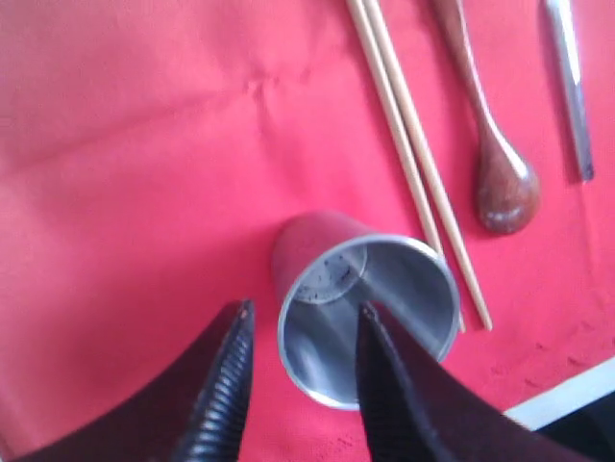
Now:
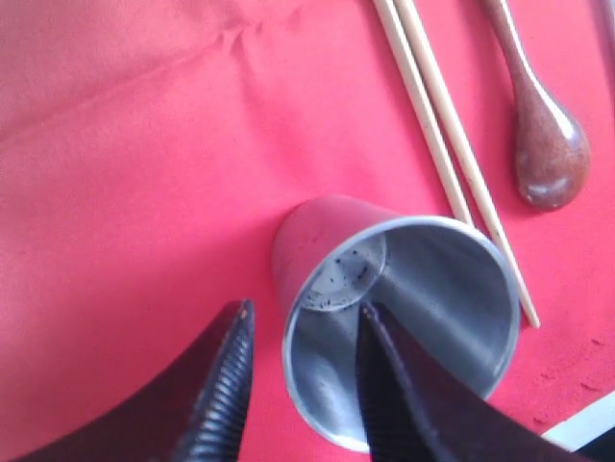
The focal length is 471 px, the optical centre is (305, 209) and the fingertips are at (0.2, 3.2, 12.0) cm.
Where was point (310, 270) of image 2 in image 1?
[303, 270]
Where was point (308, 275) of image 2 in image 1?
[301, 273]
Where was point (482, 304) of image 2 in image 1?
[435, 306]
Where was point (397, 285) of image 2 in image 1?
[372, 286]
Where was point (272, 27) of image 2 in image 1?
[287, 80]
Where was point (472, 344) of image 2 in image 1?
[425, 334]
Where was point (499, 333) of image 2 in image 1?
[445, 328]
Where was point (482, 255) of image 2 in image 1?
[434, 267]
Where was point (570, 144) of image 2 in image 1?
[522, 184]
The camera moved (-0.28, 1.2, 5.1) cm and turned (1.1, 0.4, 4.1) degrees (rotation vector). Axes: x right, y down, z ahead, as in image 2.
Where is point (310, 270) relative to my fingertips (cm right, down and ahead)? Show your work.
In image 1: (303, 270)
Lens distortion: small, but there's too little parallax to triangulate reliably
Estimated depth ~ 13.5 cm
Right of the camera = (x - centre x) * depth / focal length = (310 - 305) * 13.5 / 471 = 0.1 cm
Down from the camera = (y - centre y) * depth / focal length = (270 - 209) * 13.5 / 471 = 1.7 cm
From the fingertips = (right, down, depth) - fingertips = (0.1, 1.7, 13.5) - (0.2, 3.2, 12.0) = (-0.1, -1.5, 1.5) cm
Would closing now pinch that exact spot? no
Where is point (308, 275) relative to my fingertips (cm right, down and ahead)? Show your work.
In image 1: (301, 273)
Lens distortion: small
Corrected for the turn = (301, 273) rotated by (-1.1, -0.4, -4.1) degrees = (303, 282)
Parallax in y = 282 - 275 = 7 px, too small to triangulate
Estimated depth ~ 13.5 cm
Right of the camera = (x - centre x) * depth / focal length = (308 - 305) * 13.5 / 471 = 0.1 cm
Down from the camera = (y - centre y) * depth / focal length = (275 - 209) * 13.5 / 471 = 1.9 cm
From the fingertips = (right, down, depth) - fingertips = (0.1, 1.9, 13.5) - (0.2, 3.2, 12.0) = (-0.1, -1.3, 1.5) cm
Would closing now pinch that exact spot? no
